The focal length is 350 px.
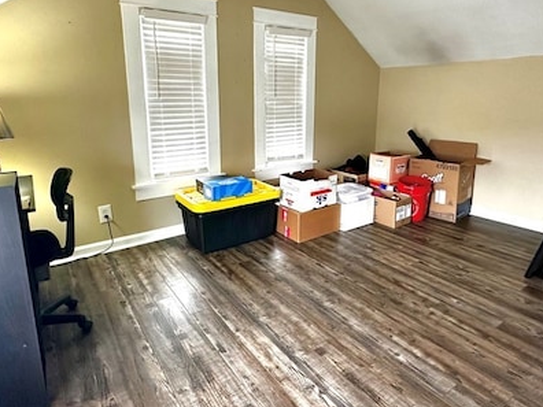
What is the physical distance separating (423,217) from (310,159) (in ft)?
4.65

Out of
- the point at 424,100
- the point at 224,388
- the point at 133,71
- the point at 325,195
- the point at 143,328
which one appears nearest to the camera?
the point at 224,388

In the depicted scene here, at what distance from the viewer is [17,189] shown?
1.45 m

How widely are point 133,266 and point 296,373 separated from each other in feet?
5.47

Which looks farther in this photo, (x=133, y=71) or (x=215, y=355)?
(x=133, y=71)

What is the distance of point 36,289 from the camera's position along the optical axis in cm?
184

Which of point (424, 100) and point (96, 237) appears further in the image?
point (424, 100)

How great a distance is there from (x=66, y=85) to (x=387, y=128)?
12.1 ft

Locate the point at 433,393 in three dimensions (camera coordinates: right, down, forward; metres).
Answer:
(0.75, 0.87, 1.70)

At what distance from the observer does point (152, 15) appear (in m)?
2.82

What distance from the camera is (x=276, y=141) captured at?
391cm

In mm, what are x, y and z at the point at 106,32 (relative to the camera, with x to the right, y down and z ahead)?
(-1312, -1374, 2707)

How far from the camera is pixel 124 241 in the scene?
3.21 meters

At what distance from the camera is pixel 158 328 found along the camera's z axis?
2.18 meters

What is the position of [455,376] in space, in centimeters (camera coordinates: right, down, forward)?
(91, 83, 180)

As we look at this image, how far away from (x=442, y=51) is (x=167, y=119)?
3.03 metres

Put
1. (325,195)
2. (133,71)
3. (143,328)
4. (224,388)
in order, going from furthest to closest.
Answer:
(325,195) → (133,71) → (143,328) → (224,388)

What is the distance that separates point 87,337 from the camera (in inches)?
83.2

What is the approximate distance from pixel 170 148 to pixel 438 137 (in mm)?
3051

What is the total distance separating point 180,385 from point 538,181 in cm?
364

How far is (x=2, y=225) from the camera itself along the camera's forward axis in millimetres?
1392

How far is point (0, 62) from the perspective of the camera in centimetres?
241

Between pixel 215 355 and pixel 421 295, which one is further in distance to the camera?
pixel 421 295
